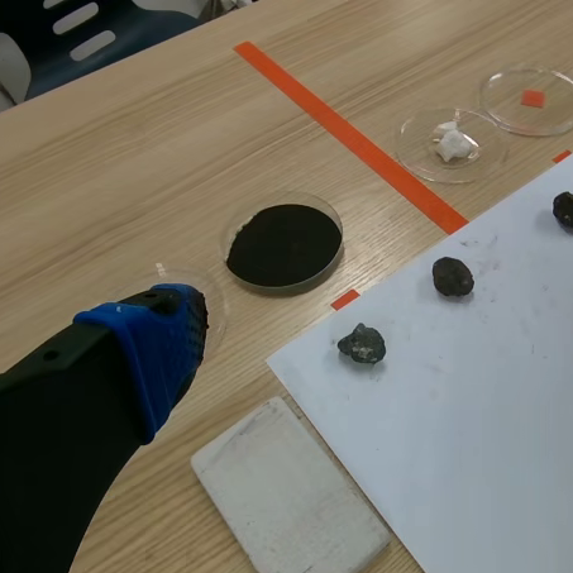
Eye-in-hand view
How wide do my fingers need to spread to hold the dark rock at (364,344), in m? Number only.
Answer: 0.024
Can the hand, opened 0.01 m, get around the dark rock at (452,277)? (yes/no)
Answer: no
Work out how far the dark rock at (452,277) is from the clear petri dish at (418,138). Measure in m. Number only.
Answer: 0.157
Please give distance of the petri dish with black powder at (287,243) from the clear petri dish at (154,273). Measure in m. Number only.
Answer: 0.099
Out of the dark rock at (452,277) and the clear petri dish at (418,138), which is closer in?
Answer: dark rock
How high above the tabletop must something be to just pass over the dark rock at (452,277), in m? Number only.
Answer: 0.016
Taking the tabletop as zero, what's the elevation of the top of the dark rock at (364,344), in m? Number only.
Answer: 0.017
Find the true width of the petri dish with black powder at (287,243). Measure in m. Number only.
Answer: 0.089
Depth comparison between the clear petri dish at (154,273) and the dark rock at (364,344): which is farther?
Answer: clear petri dish
